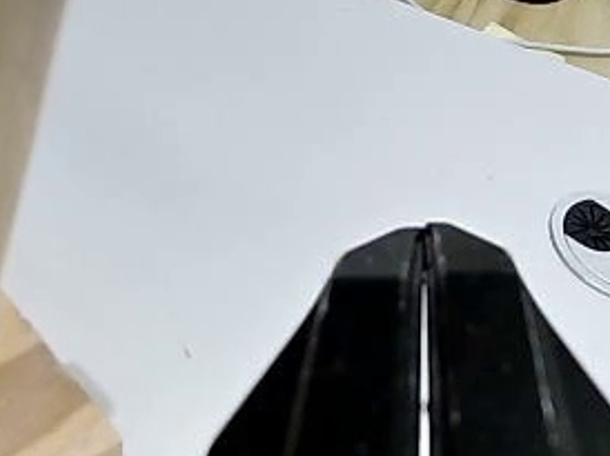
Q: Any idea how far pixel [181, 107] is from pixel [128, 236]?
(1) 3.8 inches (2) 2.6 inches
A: (2)
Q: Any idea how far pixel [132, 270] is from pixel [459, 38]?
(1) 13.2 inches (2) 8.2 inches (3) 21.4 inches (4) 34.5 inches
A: (2)
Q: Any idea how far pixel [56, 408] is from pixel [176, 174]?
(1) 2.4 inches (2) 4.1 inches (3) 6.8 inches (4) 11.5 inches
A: (2)
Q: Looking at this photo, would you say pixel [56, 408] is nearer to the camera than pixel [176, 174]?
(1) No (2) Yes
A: (2)
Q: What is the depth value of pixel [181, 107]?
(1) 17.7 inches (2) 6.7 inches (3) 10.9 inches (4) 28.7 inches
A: (3)
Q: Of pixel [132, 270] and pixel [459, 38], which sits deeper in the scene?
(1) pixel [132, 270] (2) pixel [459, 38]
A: (2)
